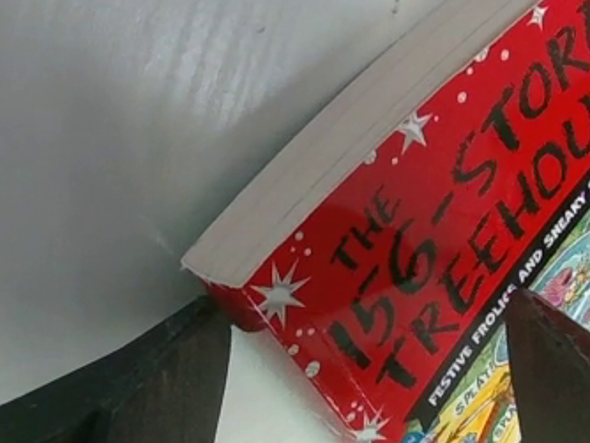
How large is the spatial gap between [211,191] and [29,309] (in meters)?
0.04

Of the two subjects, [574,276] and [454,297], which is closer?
[454,297]

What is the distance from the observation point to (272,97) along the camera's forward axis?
138 millimetres

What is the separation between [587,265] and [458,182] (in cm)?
6.5

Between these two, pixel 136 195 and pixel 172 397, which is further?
pixel 136 195

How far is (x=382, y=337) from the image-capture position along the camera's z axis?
0.15 meters

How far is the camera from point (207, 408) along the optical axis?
0.436 feet

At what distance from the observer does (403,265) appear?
14.5 centimetres

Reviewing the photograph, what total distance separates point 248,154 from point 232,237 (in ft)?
0.06

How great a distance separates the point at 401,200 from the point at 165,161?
47mm

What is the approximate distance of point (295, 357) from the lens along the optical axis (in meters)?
0.14

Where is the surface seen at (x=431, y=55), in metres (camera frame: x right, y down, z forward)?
(0.028, -0.034, 0.141)

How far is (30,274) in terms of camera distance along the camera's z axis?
0.414 ft

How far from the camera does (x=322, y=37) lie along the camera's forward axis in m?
0.14

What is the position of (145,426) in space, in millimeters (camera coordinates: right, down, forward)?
(-21, 29, 99)

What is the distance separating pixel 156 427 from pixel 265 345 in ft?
0.14

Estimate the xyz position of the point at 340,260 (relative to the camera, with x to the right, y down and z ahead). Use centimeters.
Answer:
(0.9, 0.8, 13.4)

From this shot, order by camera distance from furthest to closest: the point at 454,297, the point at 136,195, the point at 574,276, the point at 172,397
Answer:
the point at 574,276
the point at 454,297
the point at 136,195
the point at 172,397

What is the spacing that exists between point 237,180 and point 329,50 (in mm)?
33

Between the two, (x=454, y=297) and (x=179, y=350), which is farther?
(x=454, y=297)

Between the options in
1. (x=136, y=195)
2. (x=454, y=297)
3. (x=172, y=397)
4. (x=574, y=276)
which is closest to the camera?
(x=172, y=397)

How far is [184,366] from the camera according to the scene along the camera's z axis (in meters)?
0.12

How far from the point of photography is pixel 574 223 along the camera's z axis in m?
0.17
